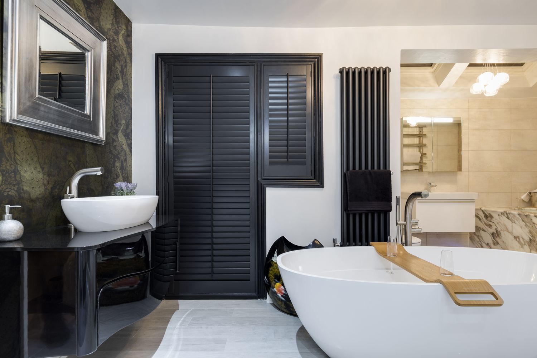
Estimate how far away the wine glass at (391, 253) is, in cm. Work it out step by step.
Edges: (391, 236), (391, 273)
Physical span ≈ 25.8 cm
Span in pixels = 273 − 236 = 37 px
Focal length ≈ 310 px
Depth = focal length × physical span / span in pixels = 310 × 25.8 / 37 = 216.2 cm
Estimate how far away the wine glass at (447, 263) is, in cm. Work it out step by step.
Edges: (446, 250), (447, 276)
Physical span ≈ 14.3 cm
Span in pixels = √((447 − 446)² + (276 − 250)²) = 26 px
Depth = focal length × physical span / span in pixels = 310 × 14.3 / 26 = 170.5 cm
